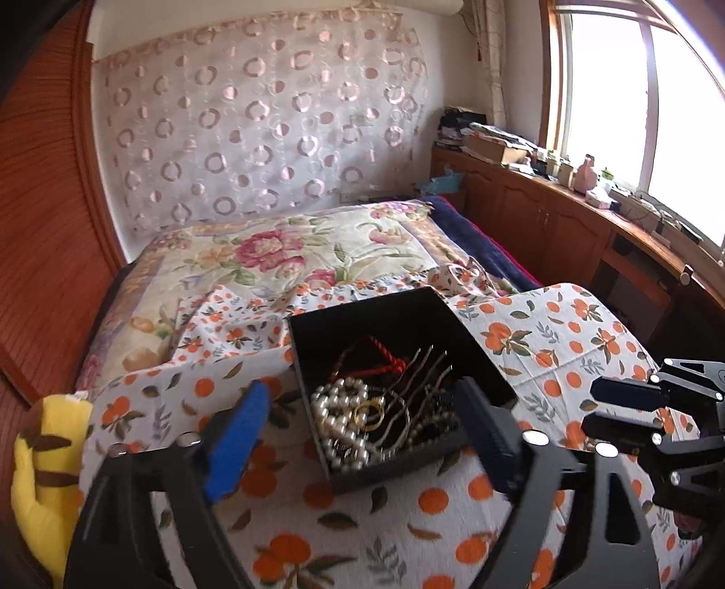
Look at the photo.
the surface at (x=348, y=146) → the orange-print cloth seen at (x=408, y=512) length: 203.0 centimetres.
shallower of the surface at (x=502, y=121) and the black open box seen at (x=470, y=356): The black open box seen at (x=470, y=356).
measured depth of the surface at (x=436, y=403): 20.2 centimetres.
d(the black open box seen at (x=470, y=356), the surface at (x=436, y=403)): 4.4 centimetres.
distance from camera to the floral quilt seen at (x=281, y=258): 92.4 centimetres.
the wooden cabinet seen at (x=567, y=227) distance from lens: 105.2 centimetres.
